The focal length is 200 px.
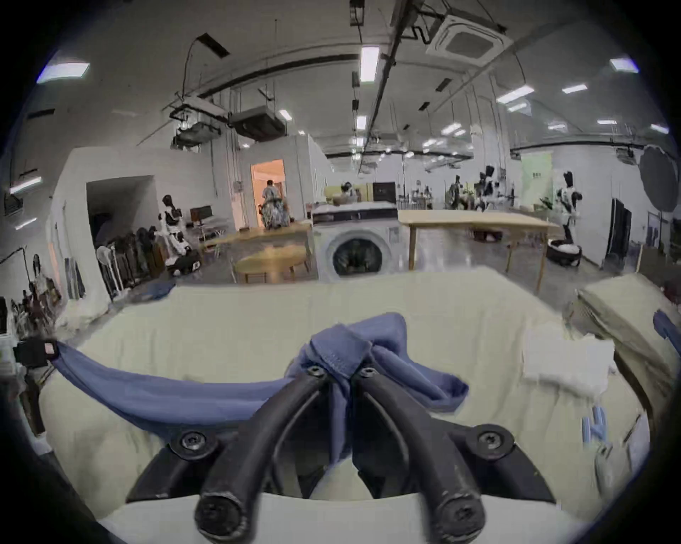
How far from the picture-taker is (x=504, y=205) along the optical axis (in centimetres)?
310.4

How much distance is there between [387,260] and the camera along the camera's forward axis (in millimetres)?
1407

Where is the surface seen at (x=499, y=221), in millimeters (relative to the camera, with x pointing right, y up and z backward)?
(1225, 389, -1208)

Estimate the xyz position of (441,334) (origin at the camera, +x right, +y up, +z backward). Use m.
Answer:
(0.267, -0.163, -0.474)

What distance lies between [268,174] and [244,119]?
2.143 meters

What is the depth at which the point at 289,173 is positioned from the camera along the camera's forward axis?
18.569 ft

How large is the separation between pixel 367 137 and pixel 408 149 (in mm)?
1730

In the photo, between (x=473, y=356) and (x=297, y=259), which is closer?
(x=473, y=356)

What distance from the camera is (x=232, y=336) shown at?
540mm

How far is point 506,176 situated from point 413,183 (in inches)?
148.05

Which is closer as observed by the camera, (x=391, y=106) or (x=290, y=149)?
(x=290, y=149)

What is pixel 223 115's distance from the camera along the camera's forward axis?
12.489 ft

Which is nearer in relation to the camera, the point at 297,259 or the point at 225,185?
the point at 297,259

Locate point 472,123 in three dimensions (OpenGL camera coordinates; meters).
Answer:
(4.151, 4.694, -4.264)

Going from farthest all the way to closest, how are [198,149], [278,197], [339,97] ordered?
[339,97], [198,149], [278,197]

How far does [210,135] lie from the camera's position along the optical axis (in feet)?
13.507

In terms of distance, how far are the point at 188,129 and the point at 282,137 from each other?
9.514ft

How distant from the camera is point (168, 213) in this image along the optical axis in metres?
2.681

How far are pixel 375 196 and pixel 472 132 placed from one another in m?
4.368

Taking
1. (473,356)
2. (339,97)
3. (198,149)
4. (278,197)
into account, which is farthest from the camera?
(339,97)

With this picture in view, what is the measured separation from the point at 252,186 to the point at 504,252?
700.6cm

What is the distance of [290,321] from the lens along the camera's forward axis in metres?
0.608

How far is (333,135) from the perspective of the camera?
7.155 meters
